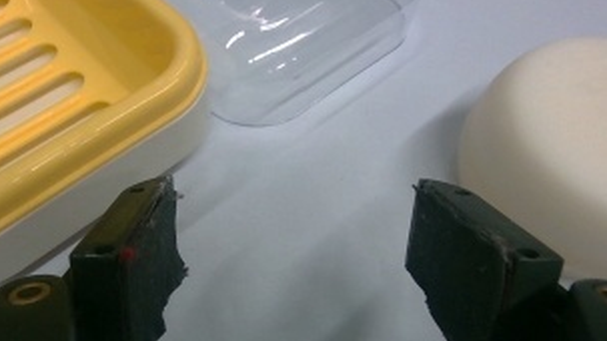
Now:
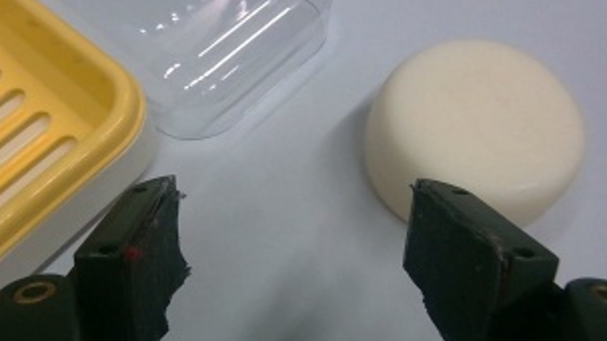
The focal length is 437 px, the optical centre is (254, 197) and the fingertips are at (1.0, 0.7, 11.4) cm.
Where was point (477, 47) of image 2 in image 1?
out of view
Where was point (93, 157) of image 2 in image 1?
[125, 126]
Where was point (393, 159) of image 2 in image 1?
[512, 162]
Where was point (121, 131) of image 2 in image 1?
[169, 98]
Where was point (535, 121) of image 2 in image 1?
out of view
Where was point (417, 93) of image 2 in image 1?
[543, 89]
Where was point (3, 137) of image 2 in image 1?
[24, 95]
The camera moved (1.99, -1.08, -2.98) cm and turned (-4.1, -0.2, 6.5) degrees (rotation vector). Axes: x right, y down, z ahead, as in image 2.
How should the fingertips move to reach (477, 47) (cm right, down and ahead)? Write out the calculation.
Same point in image 1: out of view, so can't triangulate
Estimated depth ≈ 14.4 cm
Right of the camera = (x - centre x) * depth / focal length = (477 - 254) * 14.4 / 437 = 7.3 cm
Down from the camera = (y - centre y) * depth / focal length = (47 - 197) * 14.4 / 437 = -4.9 cm
From the fingertips = (right, down, depth) - fingertips = (7.3, -4.9, 14.4) - (1.0, 0.7, 11.4) = (6.3, -5.6, 3.0) cm
Is that point where the fingertips would close? no
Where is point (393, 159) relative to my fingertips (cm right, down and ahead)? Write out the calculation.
Same point in image 1: (512, 162)
Lens distortion: small
Corrected for the turn = (512, 162) rotated by (4.1, 0.2, -6.5) degrees = (509, 101)
Disparity in x = 509 - 393 = 116 px
Pixels from centre = 509 - 254 = 255 px
Depth = (focal length * move right - pixels from centre * move ahead) / disparity = (437 * 1.99 - 255 * (-2.98)) / 116 = (869.63 - (-759.9)) / 116 = 1629.53 / 116 = 14.0 cm
Right of the camera = (x - centre x) * depth / focal length = (393 - 254) * 14.0 / 437 = 4.5 cm
Down from the camera = (y - centre y) * depth / focal length = (159 - 197) * 14.0 / 437 = -1.2 cm
From the fingertips = (right, down, depth) - fingertips = (4.5, -1.2, 14.0) - (1.0, 0.7, 11.4) = (3.5, -1.9, 2.6) cm
Is that point where the fingertips would close? no
